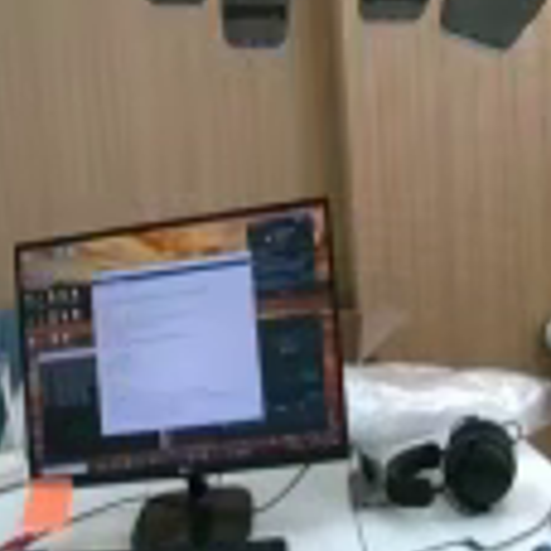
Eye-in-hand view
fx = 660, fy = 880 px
| the black-framed monitor near (181, 335) → the surface at (55, 548) length | 0.34m. |
| measured distance the surface at (461, 152) to the surface at (321, 128) | 0.55m. |
| the black-framed monitor near (181, 335) distance from lens | 1.07m. |
| more distant of the surface at (514, 442) / the surface at (461, 152) | The surface at (461, 152). |
| camera-to-surface at (321, 128) distance | 2.74m. |
| depth at the surface at (229, 94) | 2.68m. |
